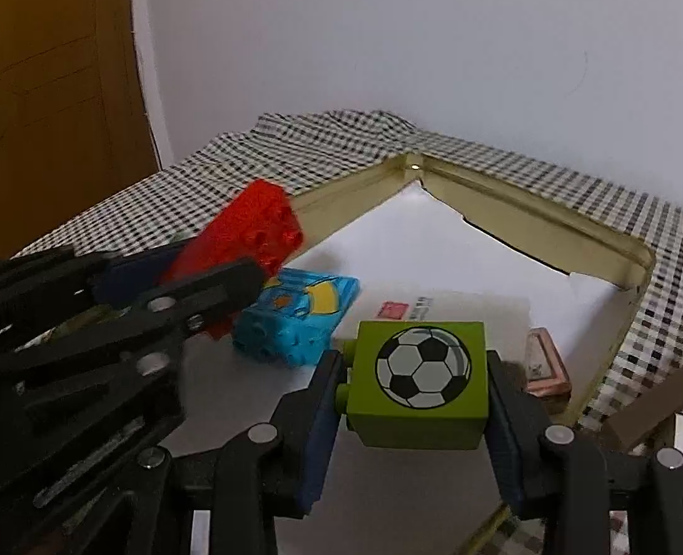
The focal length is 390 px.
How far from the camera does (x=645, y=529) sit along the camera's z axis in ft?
0.154

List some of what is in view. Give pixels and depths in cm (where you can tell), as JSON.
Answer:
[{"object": "gold-rimmed tray", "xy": [622, 247]}, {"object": "green football block", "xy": [421, 384], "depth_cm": 10.1}, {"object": "blue brick", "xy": [297, 315]}]

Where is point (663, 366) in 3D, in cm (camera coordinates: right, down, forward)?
(21.4, 6.7, 18.9)

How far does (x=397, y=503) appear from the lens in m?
0.167

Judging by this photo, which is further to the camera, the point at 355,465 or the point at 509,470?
the point at 355,465

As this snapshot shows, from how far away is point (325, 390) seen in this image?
10.4cm

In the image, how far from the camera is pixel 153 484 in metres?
0.066

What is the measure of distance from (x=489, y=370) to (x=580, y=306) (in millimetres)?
191

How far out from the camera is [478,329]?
0.106 m

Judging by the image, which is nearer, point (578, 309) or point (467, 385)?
point (467, 385)

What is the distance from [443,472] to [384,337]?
0.370ft

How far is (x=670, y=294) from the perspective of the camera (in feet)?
0.763

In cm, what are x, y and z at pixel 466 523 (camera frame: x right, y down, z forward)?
(5.5, 12.2, 15.2)

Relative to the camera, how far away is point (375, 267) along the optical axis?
28.8cm

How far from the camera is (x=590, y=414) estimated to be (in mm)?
180

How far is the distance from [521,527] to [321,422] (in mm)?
132

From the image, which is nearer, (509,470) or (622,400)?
(509,470)

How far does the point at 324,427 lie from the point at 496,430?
4.5 centimetres
